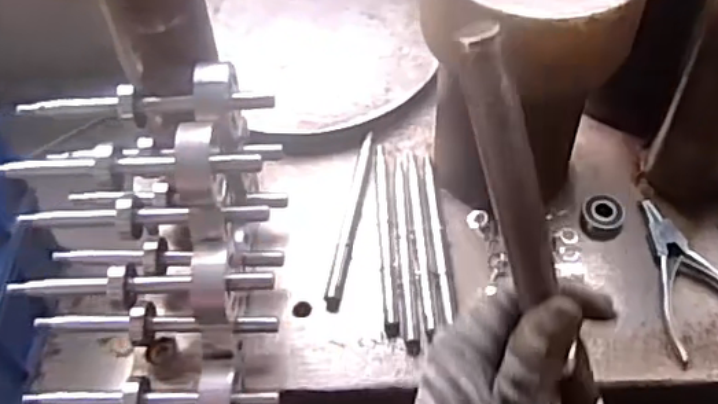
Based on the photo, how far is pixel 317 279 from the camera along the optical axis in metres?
0.614

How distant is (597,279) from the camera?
598mm

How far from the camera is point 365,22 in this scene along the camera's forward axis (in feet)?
2.484

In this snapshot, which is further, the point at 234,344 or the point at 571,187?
the point at 571,187

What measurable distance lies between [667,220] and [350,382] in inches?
10.94

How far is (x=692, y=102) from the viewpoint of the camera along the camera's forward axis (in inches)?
22.30

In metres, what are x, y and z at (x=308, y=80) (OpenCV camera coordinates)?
(-0.044, -0.106, 0.703)

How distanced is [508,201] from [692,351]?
297 mm

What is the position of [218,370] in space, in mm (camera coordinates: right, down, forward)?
(-90, 109, 525)

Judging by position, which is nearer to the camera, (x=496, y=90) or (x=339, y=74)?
(x=496, y=90)

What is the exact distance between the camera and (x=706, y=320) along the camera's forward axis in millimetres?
573

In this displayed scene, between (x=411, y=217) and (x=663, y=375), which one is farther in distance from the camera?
(x=411, y=217)

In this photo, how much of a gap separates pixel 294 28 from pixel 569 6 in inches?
13.54

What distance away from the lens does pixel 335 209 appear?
64.1 centimetres

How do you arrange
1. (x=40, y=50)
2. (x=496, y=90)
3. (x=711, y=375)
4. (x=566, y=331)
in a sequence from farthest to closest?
(x=40, y=50) → (x=711, y=375) → (x=566, y=331) → (x=496, y=90)

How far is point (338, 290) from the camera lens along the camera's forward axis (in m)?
0.598

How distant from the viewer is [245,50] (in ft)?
2.357

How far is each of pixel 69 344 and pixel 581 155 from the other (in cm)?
71.9

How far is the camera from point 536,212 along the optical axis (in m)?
0.345

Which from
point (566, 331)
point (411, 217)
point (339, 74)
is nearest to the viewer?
point (566, 331)

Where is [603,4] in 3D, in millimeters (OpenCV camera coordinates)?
(145, -117, 460)

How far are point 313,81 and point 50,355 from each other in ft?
1.888

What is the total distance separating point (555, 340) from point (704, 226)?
335 mm
